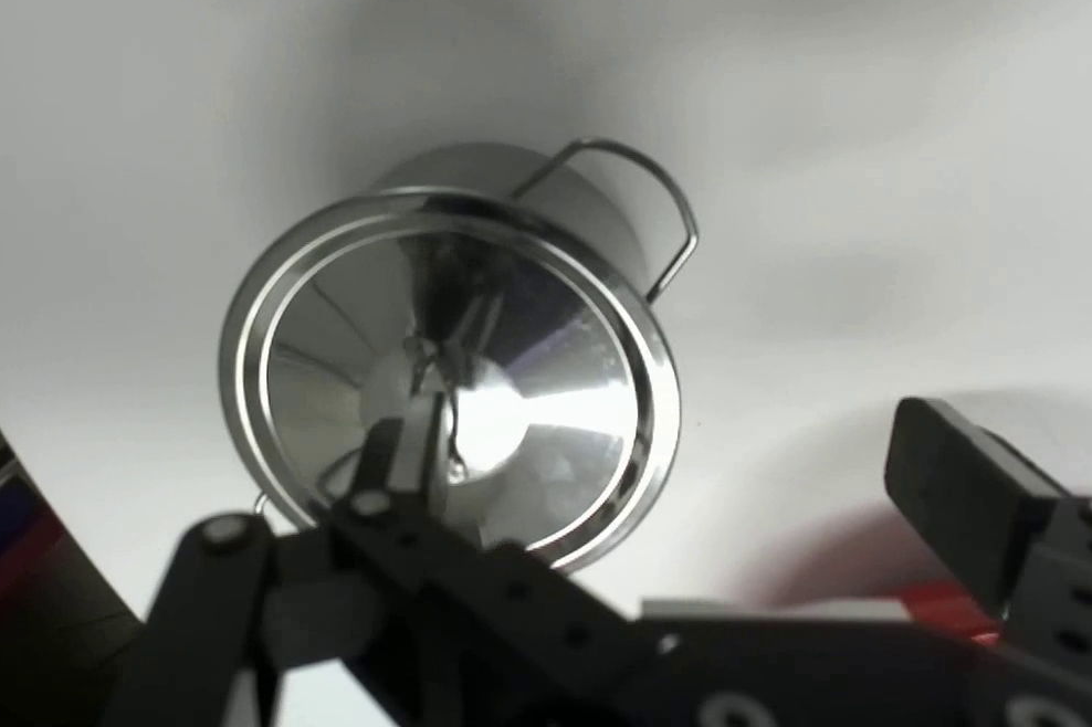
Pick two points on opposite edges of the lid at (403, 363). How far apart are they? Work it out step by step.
Real span ≈ 9.3 cm
Opposite edges: (224, 335), (678, 407)
Span in the image = √((678 − 224)² + (407 − 335)²) = 460 px
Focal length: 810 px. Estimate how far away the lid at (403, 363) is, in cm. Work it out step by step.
Distance = focal length × real span ÷ span in the image = 810 × 9.3 ÷ 460 = 16.4 cm
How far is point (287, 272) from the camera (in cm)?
16.1
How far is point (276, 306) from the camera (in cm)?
16.4
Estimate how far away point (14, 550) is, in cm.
103.4
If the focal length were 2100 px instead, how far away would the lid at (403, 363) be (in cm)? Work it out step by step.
Distance = focal length × real span ÷ span in the image = 2100 × 9.3 ÷ 460 = 42.5 cm
